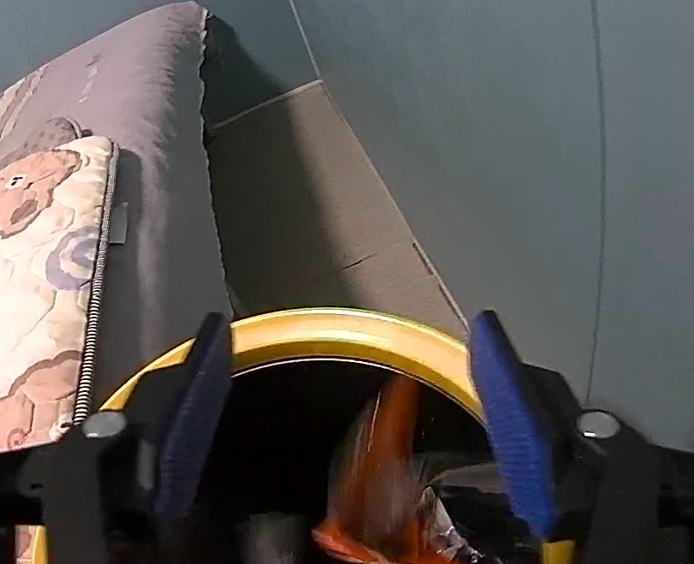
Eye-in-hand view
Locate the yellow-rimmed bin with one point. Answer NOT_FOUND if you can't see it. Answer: [316, 326]
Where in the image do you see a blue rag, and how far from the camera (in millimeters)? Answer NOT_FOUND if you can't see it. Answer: NOT_FOUND
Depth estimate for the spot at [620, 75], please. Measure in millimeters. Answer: 190 mm
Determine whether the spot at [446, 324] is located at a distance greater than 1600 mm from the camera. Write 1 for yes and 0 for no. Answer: 0
